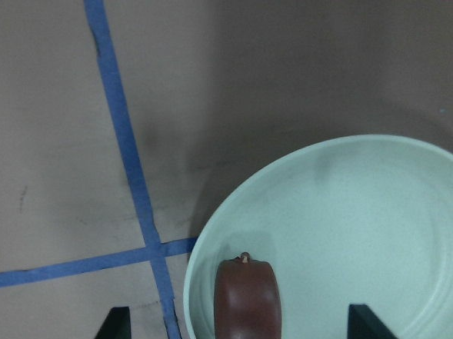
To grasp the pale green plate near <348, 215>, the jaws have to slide right.
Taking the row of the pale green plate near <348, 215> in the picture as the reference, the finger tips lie below it.
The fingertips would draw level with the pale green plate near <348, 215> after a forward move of 0.066 m.
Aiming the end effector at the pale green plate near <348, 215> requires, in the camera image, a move up.
